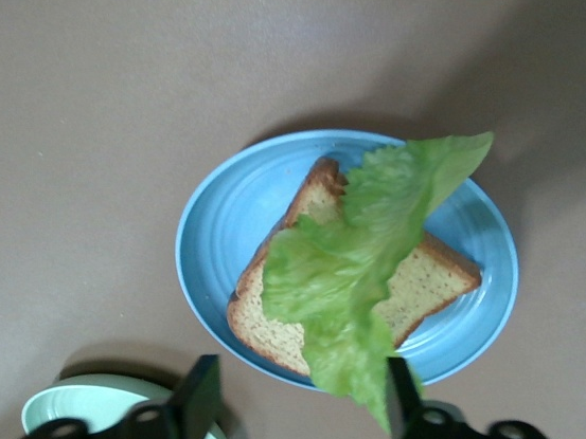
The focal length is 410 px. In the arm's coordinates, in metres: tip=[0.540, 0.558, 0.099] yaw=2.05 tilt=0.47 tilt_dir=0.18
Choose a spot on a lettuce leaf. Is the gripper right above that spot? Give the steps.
Lettuce leaf: at (329, 270)
Where the gripper would land: (320, 313)
Error right in the picture ≈ 0.004 m
Error up in the picture ≈ 0.021 m
Picture right, in the arm's axes = (cos(yaw), sin(yaw)) = (cos(2.05), sin(2.05)) = (-0.461, 0.887)
Picture up, in the arm's axes = (-sin(yaw), cos(yaw)) = (-0.887, -0.461)
Move = error right × picture right + error up × picture up = 0.004 × (-0.461, 0.887) + 0.021 × (-0.887, -0.461) = (-0.020, -0.006) m
Goal = tip + move = (0.540, 0.558) + (-0.020, -0.006) = (0.520, 0.552) m
Distance to move = √((-0.020)² + (-0.006)²) = 0.021 m
Lined up (within 0.02 m)? 0.021 ≥ 0.02, so no
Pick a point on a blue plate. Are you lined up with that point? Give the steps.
Blue plate: at (237, 204)
Where the gripper would land: (320, 313)
Error right in the picture ≈ -0.057 m
Error up in the picture ≈ 0.022 m
Picture right, in the arm's axes = (cos(yaw), sin(yaw)) = (cos(2.05), sin(2.05)) = (-0.461, 0.887)
Picture up, in the arm's axes = (-sin(yaw), cos(yaw)) = (-0.887, -0.461)
Move = error right × picture right + error up × picture up = -0.057 × (-0.461, 0.887) + 0.022 × (-0.887, -0.461) = (0.007, -0.061) m
Goal = tip + move = (0.540, 0.558) + (0.007, -0.061) = (0.547, 0.497) m
Distance to move = √(0.007² + (-0.061)²) = 0.061 m
Lined up (within 0.02 m)? 0.061 ≥ 0.02, so no
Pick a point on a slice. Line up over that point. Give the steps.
Slice: at (434, 275)
Where the gripper would land: (320, 313)
Error right in the picture ≈ 0.057 m
Error up in the picture ≈ -0.006 m (as if seen from straight overhead; perspective puts the point's pixel above the landing spot)
Picture right, in the arm's axes = (cos(yaw), sin(yaw)) = (cos(2.05), sin(2.05)) = (-0.461, 0.887)
Picture up, in the arm's axes = (-sin(yaw), cos(yaw)) = (-0.887, -0.461)
Move = error right × picture right + error up × picture up = 0.057 × (-0.461, 0.887) + (-0.006) × (-0.887, -0.461) = (-0.021, 0.053) m
Goal = tip + move = (0.540, 0.558) + (-0.021, 0.053) = (0.519, 0.611) m
Distance to move = √((-0.021)² + 0.053²) = 0.057 m
Already lined up (within 0.02 m)? 0.057 ≥ 0.02, so no
